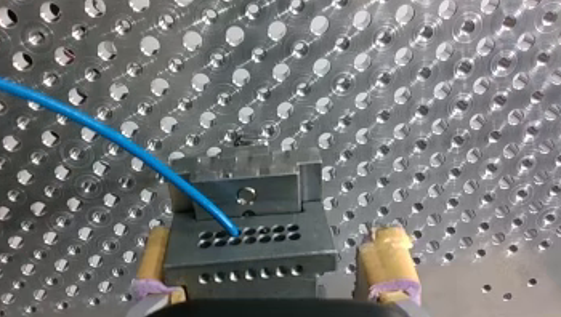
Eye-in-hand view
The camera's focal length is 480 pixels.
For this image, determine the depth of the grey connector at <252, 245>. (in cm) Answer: 12.3
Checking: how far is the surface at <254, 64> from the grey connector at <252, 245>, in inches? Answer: 5.1
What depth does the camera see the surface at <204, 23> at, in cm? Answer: 22.4
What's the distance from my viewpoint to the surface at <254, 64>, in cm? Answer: 23.5
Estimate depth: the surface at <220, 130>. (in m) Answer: 0.249
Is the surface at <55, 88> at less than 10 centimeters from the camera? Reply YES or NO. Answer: NO
